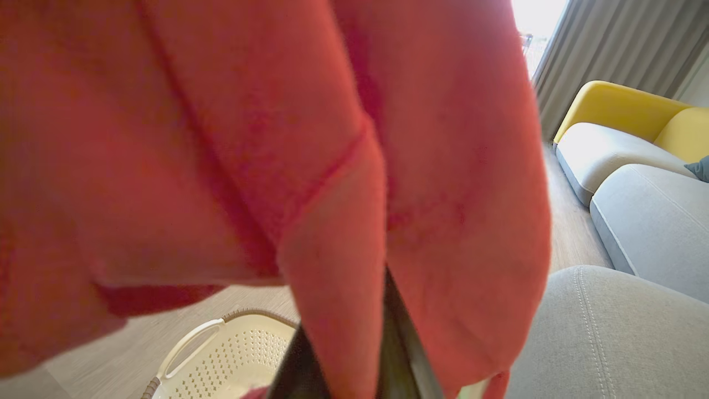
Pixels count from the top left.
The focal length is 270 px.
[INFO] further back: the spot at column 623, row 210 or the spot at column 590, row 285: the spot at column 623, row 210
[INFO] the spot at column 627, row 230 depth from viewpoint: 99.3 centimetres
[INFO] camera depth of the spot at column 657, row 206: 89.7 centimetres
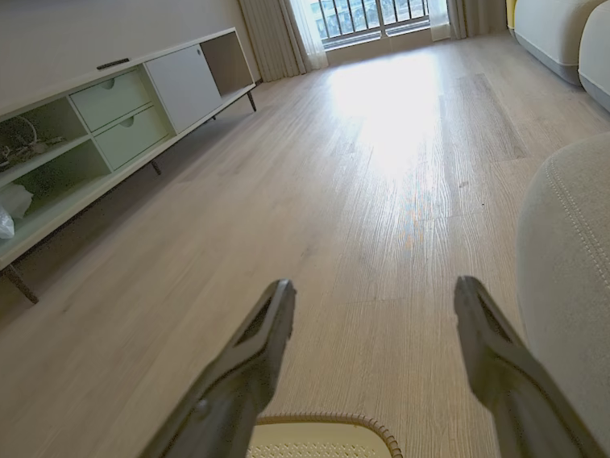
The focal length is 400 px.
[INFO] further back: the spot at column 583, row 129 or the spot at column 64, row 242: the spot at column 64, row 242
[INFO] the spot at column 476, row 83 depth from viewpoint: 193.6 centimetres
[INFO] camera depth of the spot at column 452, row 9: 309.3 centimetres
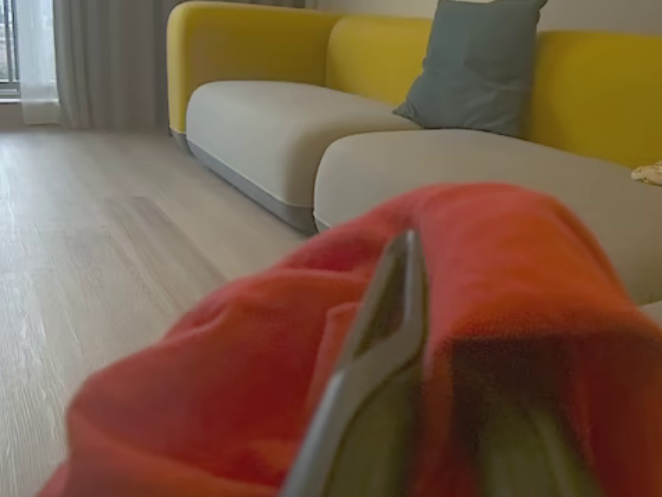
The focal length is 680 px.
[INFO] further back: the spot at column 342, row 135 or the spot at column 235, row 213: the spot at column 235, row 213
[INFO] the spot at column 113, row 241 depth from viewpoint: 203.8 centimetres
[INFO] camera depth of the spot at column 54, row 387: 131.5 centimetres
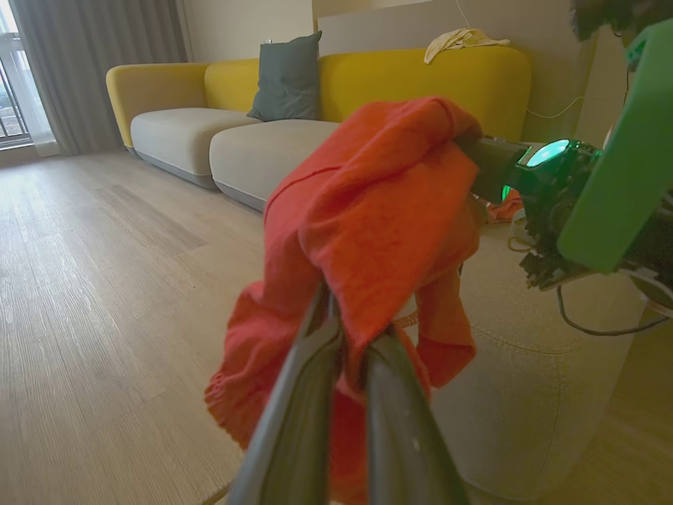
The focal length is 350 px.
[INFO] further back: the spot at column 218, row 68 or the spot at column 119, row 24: the spot at column 119, row 24
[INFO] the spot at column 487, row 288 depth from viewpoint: 42.6 centimetres
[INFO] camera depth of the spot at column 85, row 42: 280.9 centimetres
